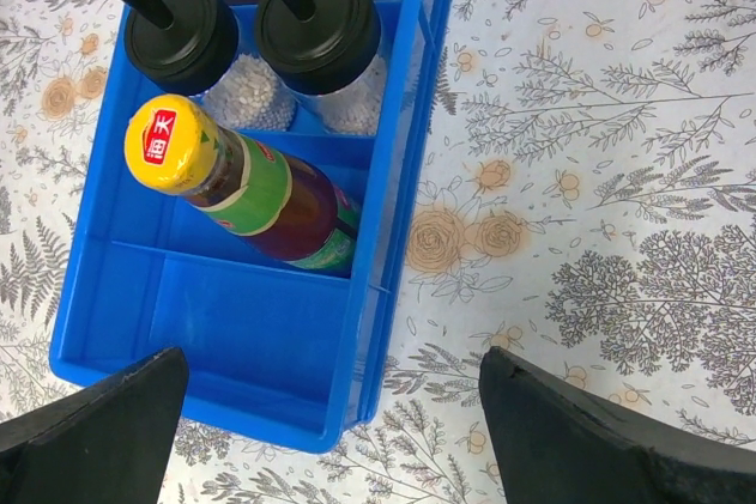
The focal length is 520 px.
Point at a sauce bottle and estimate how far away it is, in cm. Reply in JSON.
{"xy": [255, 188], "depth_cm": 20.7}
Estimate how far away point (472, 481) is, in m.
0.314
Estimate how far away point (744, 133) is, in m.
0.285
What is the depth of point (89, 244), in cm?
32.8
